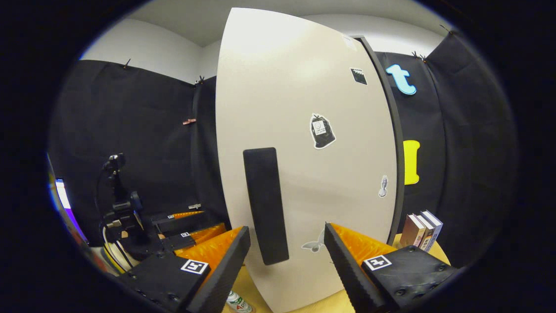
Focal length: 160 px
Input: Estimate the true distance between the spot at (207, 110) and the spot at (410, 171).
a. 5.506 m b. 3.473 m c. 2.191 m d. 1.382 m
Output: d
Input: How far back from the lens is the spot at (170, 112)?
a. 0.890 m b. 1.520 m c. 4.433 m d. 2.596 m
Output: a
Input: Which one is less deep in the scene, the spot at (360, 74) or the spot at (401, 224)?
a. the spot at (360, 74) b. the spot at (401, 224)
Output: a
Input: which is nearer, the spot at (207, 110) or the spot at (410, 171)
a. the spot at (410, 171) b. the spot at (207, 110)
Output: a
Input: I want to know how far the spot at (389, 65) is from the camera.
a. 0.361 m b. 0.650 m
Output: b
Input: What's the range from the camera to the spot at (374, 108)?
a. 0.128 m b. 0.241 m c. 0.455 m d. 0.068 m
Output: b
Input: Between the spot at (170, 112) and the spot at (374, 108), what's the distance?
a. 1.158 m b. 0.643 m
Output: a
